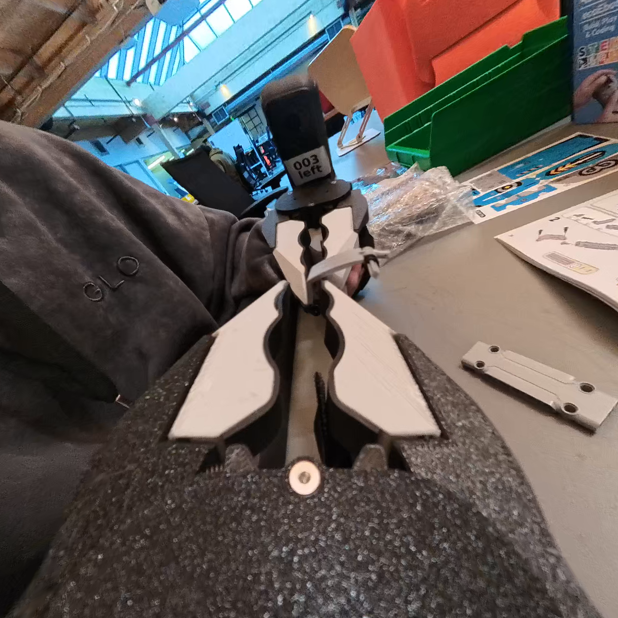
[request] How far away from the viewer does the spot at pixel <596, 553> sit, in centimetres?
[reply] 11.0 centimetres
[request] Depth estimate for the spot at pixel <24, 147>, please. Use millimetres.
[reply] 248 millimetres
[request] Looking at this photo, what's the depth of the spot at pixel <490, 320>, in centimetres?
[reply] 21.2 centimetres
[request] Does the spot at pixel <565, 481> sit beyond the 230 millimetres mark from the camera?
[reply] no
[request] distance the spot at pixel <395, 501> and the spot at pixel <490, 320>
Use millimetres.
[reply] 212 millimetres
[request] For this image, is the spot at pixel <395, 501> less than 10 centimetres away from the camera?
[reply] yes
